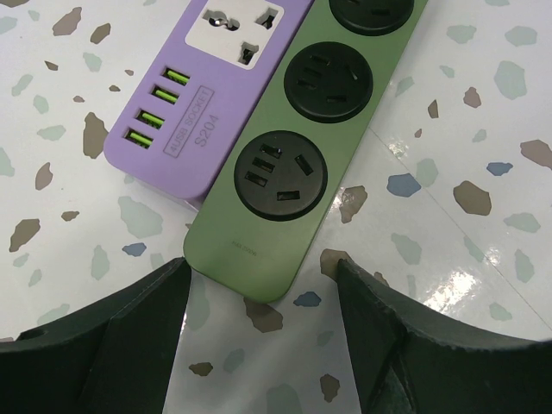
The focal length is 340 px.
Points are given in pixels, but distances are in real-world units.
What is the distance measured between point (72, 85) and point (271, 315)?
0.158 metres

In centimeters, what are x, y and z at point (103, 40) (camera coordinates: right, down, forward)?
(-9.7, -9.2, 18.1)

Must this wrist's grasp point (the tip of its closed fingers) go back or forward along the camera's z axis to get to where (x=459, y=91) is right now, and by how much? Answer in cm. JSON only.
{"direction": "forward", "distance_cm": 1.9}

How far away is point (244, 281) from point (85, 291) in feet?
0.277

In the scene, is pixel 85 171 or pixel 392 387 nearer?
pixel 392 387

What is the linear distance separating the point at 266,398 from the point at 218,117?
0.398 ft

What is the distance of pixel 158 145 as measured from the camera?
0.447ft

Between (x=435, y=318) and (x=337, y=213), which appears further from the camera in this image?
(x=337, y=213)

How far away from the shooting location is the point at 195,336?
150 mm

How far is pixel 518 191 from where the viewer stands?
0.157 metres

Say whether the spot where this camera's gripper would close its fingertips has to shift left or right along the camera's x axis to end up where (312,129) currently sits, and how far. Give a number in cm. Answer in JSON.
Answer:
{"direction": "right", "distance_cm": 2.1}

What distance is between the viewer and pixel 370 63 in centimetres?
14.1

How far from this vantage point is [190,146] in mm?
136

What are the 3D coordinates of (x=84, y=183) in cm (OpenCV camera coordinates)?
(-9.9, -1.3, 16.6)

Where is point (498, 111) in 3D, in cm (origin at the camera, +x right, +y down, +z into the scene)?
(10.7, -4.8, 16.4)

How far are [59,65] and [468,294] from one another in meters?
0.236

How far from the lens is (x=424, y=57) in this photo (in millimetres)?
172

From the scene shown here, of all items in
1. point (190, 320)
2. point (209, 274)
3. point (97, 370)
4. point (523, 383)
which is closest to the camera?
point (523, 383)

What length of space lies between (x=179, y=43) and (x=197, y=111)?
0.033m

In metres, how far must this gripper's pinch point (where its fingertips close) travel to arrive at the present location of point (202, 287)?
0.031

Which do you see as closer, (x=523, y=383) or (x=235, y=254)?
(x=523, y=383)

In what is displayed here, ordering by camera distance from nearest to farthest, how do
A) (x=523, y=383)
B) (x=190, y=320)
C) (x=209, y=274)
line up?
(x=523, y=383) < (x=209, y=274) < (x=190, y=320)

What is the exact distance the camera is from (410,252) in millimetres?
153

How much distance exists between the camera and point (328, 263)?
0.154 metres

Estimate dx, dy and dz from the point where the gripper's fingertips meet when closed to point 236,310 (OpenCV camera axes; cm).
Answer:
(-1.2, 2.1, 0.4)

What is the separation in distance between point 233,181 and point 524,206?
0.135 metres

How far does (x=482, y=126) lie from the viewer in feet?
0.536
